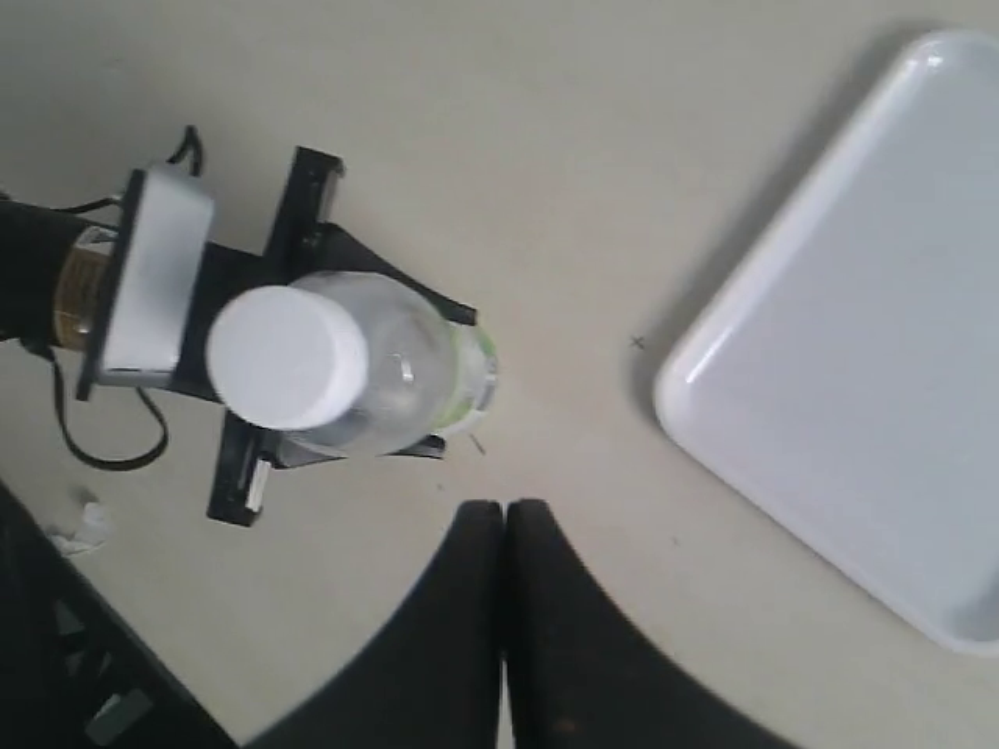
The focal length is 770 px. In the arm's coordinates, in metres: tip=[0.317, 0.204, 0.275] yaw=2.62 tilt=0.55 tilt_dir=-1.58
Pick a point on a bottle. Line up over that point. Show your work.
Bottle: pixel (345, 362)
Spot straight below the gripper: (650, 473)
Offset right in the picture ≈ -0.067 m
Offset up in the picture ≈ 0.039 m
Picture right, in the arm's axes = (cos(yaw), sin(yaw)) = (cos(2.62), sin(2.62)) = (-0.867, 0.498)
Picture up, in the arm's axes = (-sin(yaw), cos(yaw)) = (-0.498, -0.867)
Move = offset right × picture right + offset up × picture up = -0.067 × (-0.867, 0.498) + 0.039 × (-0.498, -0.867) = (0.039, -0.067) m
New position = tip + move = (0.317, 0.204) + (0.039, -0.067) = (0.356, 0.137) m
Distance to move = √(0.039² + (-0.067)²) = 0.078 m
Lined up already (within 0.02 m)? 0.078 ≥ 0.02, so no
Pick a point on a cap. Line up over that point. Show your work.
Cap: pixel (286, 358)
Spot straight below the gripper: (650, 473)
Offset right in the picture ≈ -0.081 m
Offset up in the picture ≈ 0.039 m
Picture right, in the arm's axes = (cos(yaw), sin(yaw)) = (cos(2.62), sin(2.62)) = (-0.867, 0.498)
Picture up, in the arm's axes = (-sin(yaw), cos(yaw)) = (-0.498, -0.867)
Move = offset right × picture right + offset up × picture up = -0.081 × (-0.867, 0.498) + 0.039 × (-0.498, -0.867) = (0.051, -0.074) m
New position = tip + move = (0.317, 0.204) + (0.051, -0.074) = (0.368, 0.130) m
Distance to move = √(0.051² + (-0.074)²) = 0.090 m
Lined up already (within 0.02 m)? 0.090 ≥ 0.02, so no
